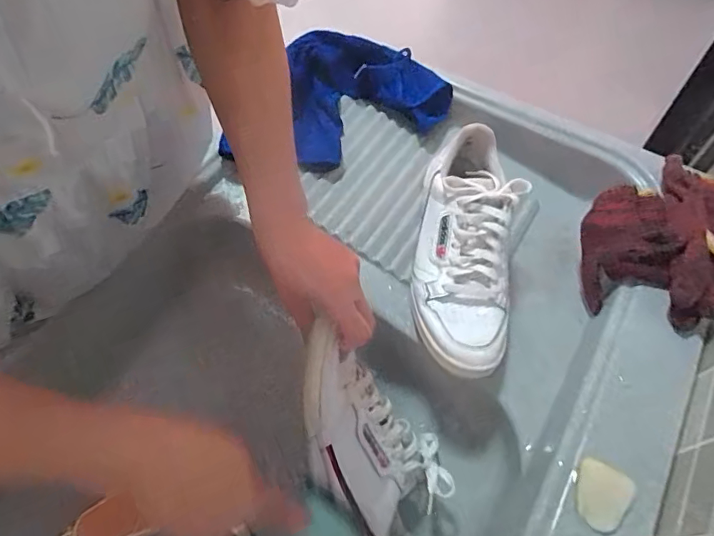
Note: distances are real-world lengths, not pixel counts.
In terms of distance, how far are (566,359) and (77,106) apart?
0.501 m

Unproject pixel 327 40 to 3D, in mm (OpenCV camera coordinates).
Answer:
(-38, -291, 618)

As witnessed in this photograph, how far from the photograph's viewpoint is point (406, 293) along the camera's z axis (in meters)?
0.554

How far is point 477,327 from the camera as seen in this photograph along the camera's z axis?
0.494 metres

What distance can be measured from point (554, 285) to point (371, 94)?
1.105 feet

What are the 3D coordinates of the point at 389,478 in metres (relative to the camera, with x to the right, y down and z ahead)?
(0.030, 0.193, 0.480)

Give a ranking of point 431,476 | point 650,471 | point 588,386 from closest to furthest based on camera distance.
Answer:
1. point 650,471
2. point 588,386
3. point 431,476

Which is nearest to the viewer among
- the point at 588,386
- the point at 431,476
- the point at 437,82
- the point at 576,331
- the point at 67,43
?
the point at 67,43

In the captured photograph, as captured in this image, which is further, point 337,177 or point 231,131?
point 337,177

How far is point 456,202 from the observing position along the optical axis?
0.502m

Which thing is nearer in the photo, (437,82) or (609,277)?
(609,277)

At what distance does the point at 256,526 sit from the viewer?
55.3 cm

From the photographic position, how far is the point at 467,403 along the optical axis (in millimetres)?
569

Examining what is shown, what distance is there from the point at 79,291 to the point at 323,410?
0.789 feet

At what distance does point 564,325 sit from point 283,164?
1.177 feet

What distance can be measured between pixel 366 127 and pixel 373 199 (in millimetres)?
109

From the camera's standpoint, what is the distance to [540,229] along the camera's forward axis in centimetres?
62.2

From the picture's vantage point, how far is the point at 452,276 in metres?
0.501

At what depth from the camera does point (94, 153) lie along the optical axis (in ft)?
1.096

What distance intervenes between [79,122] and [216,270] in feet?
1.162

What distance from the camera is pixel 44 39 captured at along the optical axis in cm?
22.6

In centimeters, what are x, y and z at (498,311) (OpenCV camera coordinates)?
(14.0, 4.2, 50.2)

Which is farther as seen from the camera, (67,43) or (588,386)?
(588,386)
